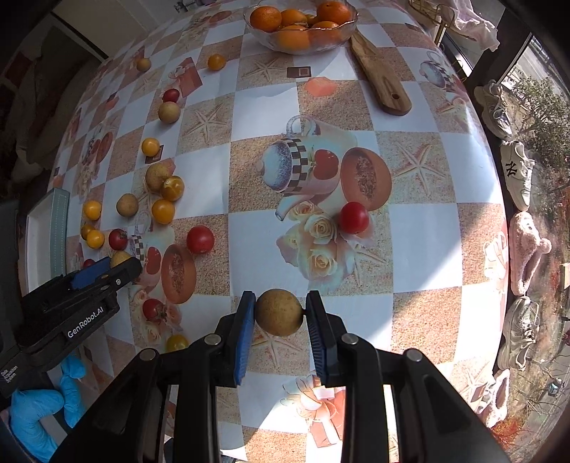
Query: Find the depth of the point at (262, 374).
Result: Approx. 158 mm
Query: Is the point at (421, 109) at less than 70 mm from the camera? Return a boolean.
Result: False
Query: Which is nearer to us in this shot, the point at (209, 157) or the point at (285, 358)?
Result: The point at (285, 358)
